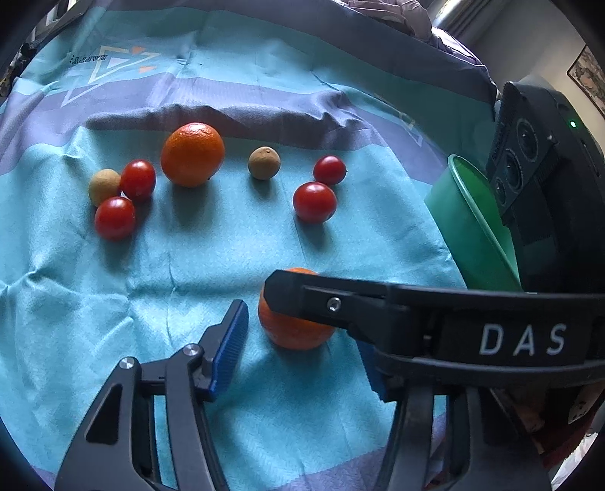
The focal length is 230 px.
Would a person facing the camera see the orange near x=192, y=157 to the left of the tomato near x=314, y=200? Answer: no
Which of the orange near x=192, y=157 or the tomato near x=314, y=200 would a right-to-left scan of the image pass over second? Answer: the orange
